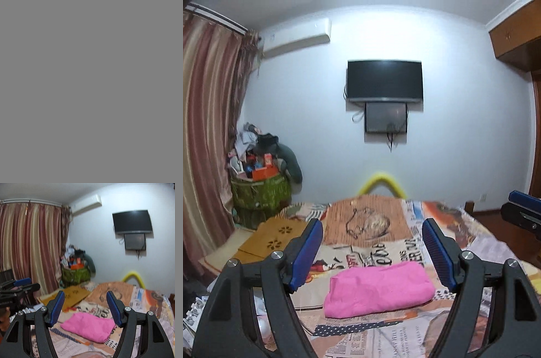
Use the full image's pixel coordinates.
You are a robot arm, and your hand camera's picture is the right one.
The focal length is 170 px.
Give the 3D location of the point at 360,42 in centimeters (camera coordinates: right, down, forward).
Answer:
(-4.7, -144.4, 136.2)

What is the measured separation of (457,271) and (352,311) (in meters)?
0.383

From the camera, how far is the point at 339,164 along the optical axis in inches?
67.79

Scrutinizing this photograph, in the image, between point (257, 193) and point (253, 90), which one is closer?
point (257, 193)

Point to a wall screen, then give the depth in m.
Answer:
(384, 80), 1.397 m

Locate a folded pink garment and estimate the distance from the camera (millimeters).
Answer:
[378,288], 371 millimeters

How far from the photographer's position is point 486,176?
160.8 cm

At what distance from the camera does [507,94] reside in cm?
131.3

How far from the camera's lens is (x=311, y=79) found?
1517mm

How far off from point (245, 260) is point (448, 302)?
776mm

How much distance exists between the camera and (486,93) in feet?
4.460

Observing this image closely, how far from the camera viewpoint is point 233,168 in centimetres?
138.2

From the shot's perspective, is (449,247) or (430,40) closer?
(449,247)

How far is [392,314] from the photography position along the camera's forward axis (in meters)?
0.300

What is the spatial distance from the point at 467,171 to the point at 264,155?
2129 mm

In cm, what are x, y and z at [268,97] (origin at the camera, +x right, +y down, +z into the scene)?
(-110.3, -93.4, 159.4)

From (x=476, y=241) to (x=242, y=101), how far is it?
247.6 cm

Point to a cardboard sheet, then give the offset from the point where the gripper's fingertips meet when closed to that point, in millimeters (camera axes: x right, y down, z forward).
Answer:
[272,242], offset (-449, 276, 574)

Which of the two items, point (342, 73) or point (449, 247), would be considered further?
point (342, 73)

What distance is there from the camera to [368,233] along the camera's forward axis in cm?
79.0
